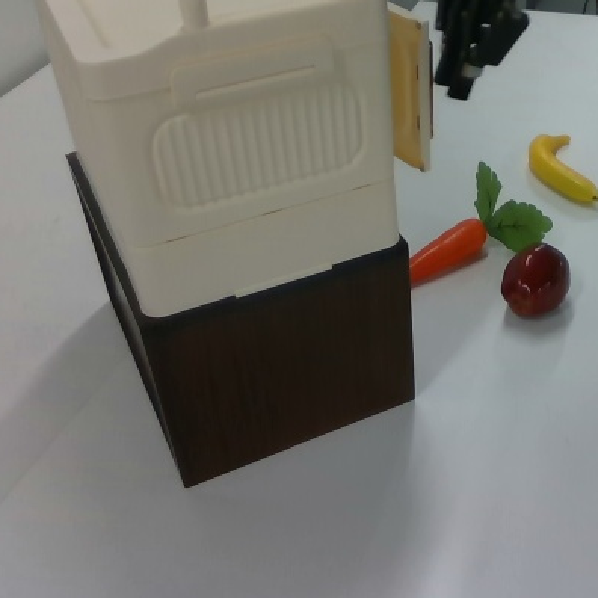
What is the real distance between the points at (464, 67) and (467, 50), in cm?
1.8
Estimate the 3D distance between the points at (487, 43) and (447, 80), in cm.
9.3
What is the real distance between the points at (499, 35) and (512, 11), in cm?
2.4
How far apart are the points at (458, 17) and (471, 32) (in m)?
0.04
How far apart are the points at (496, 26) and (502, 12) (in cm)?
1.4
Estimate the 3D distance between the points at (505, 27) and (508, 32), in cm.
0.8
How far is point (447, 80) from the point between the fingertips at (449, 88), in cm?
1.5
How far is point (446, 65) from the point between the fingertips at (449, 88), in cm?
2.2
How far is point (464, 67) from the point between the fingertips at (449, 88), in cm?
3.8
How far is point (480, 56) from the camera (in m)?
0.82
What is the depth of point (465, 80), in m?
0.85
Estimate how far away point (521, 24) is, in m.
0.79
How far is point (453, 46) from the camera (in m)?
0.87
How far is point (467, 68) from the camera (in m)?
0.84
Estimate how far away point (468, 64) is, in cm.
83.8
